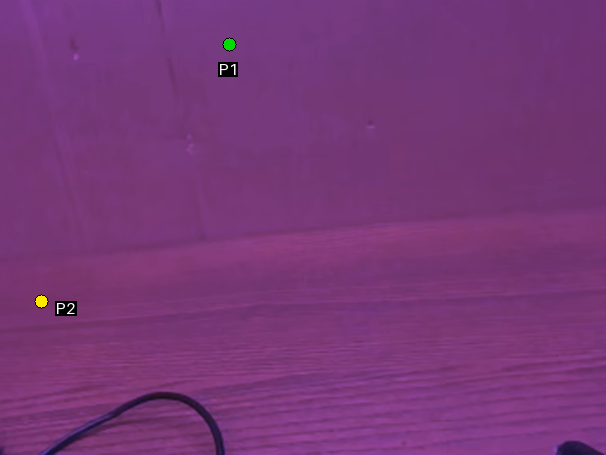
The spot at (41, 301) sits fifty-seven centimetres from the camera.
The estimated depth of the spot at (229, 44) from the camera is fifty-eight centimetres.
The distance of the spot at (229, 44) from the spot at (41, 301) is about thirty-two centimetres.
